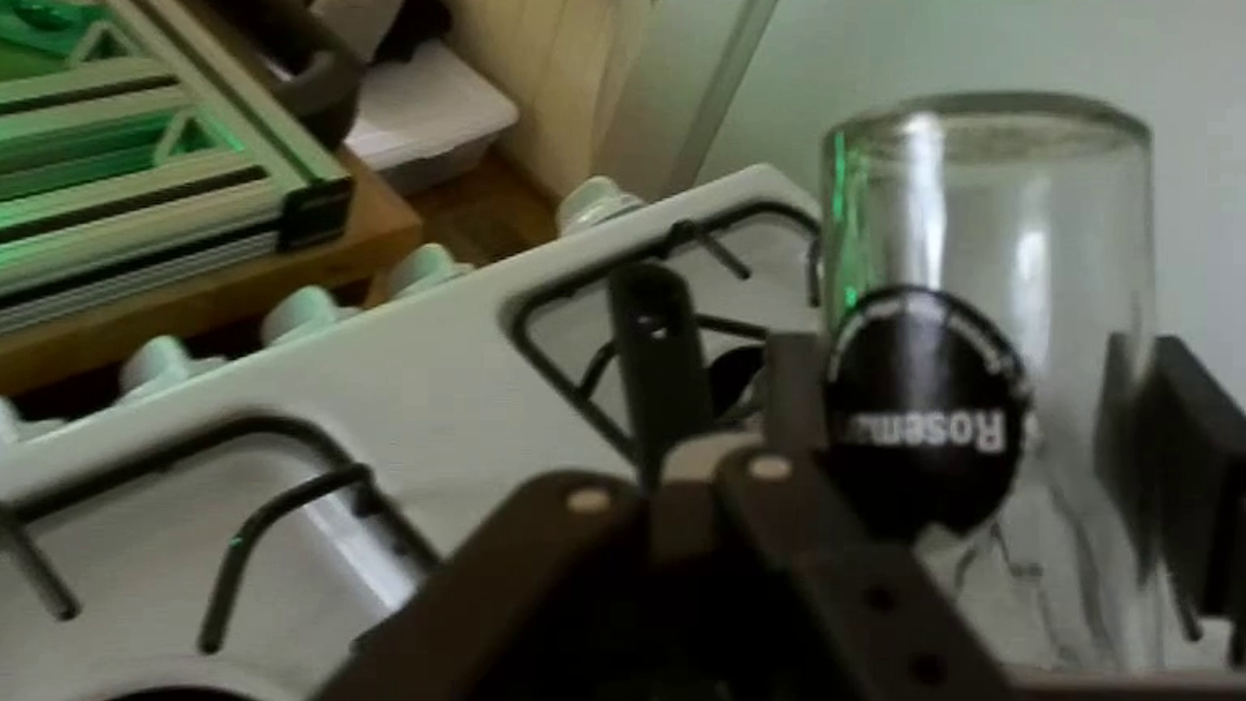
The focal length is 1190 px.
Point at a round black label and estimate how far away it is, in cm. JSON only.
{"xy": [923, 364], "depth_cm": 14.7}
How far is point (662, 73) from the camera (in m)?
0.887
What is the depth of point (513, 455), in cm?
48.2
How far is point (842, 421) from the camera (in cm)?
15.1
